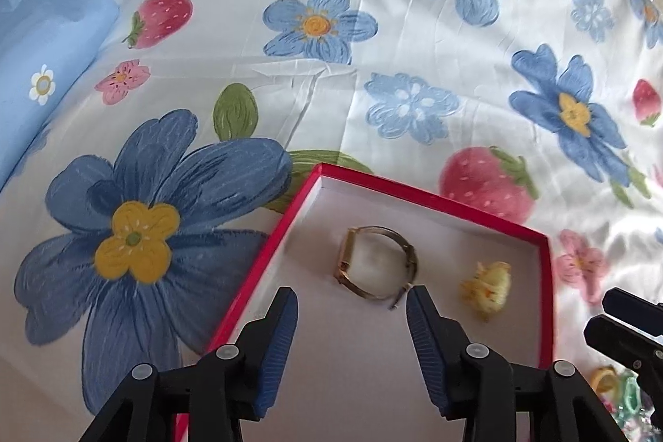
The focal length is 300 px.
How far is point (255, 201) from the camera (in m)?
0.230
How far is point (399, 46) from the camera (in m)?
0.344
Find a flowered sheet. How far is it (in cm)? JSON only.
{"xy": [395, 28], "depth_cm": 34.0}
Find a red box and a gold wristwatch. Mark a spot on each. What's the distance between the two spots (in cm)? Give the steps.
Red box: at (424, 199), depth ≈ 24.1 cm
Gold wristwatch: at (375, 261), depth ≈ 22.1 cm
Difference across the image ≈ 6.3 cm
Depth difference = 24.1 − 22.1 = 2.0 cm
Total distance = √(difference across the image² + depth difference²) = √(6.3² + 2.0²) = 6.6 cm
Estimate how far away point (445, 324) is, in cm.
8.9
